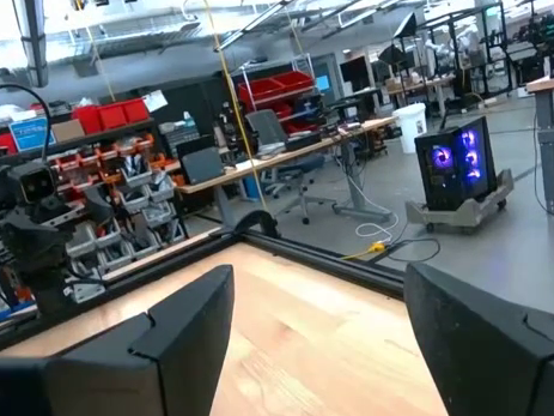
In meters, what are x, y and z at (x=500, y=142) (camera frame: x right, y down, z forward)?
(2.474, -0.727, 4.264)

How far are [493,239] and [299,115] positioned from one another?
250.5 centimetres

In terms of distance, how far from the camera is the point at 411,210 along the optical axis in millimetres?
2969

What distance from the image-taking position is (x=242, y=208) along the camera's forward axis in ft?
14.960

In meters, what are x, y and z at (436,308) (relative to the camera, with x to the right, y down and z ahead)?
(0.036, 0.023, 0.087)

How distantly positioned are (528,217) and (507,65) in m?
3.129

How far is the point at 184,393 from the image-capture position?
0.224 feet

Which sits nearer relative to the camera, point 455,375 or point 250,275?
point 455,375

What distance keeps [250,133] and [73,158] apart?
4.989 ft

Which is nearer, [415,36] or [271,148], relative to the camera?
[271,148]

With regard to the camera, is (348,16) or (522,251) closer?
(522,251)

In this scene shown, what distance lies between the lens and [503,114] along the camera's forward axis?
4.846 meters

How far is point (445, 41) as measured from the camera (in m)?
5.059

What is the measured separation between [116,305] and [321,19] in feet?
18.013

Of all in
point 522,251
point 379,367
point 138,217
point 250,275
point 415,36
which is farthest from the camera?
point 415,36

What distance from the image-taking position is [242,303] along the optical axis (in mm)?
575

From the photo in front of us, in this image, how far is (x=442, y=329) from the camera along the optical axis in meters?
0.085

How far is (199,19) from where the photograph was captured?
5213 millimetres

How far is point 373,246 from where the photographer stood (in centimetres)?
284.2

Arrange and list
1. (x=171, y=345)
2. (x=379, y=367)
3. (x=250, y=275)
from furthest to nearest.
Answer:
(x=250, y=275)
(x=379, y=367)
(x=171, y=345)

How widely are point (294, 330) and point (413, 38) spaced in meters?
5.528

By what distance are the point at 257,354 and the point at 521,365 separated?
0.413 meters

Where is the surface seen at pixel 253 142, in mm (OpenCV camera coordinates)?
(-222, -611, 3626)
